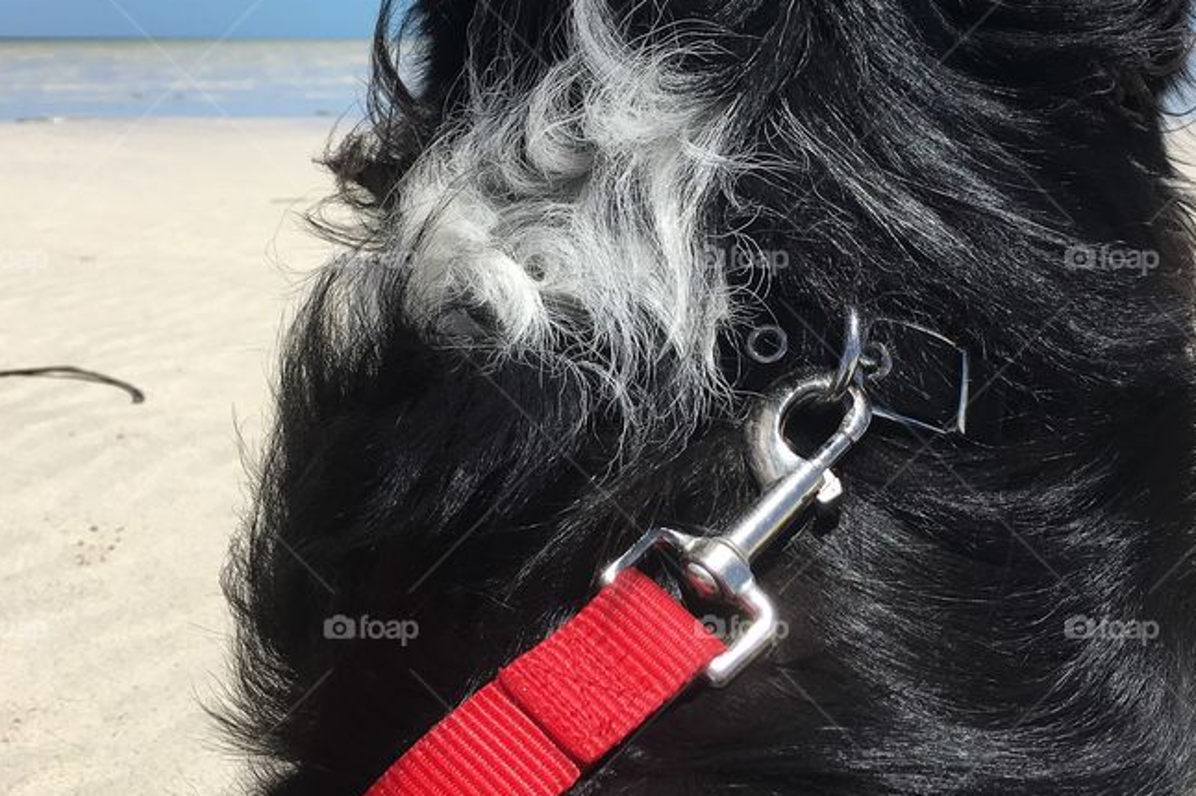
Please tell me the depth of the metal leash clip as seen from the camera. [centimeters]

31.4

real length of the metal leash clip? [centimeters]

7.2

